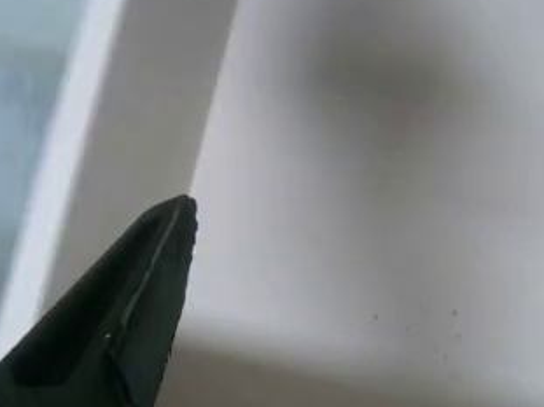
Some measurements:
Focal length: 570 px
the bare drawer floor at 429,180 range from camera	364 mm.
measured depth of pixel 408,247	367 mm.
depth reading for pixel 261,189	397 mm.
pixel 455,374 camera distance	358 mm.
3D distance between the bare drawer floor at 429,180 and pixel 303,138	89 mm.
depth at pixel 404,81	371 mm.
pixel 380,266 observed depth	373 mm.
